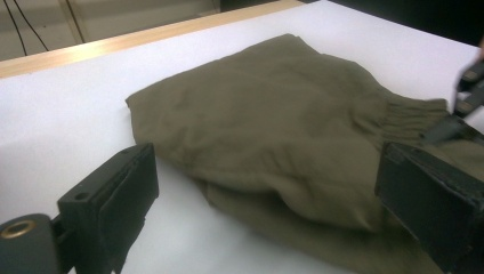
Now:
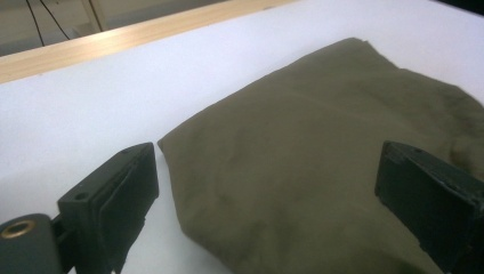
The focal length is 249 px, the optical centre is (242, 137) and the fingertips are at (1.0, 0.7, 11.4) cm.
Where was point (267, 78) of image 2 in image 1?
[217, 61]
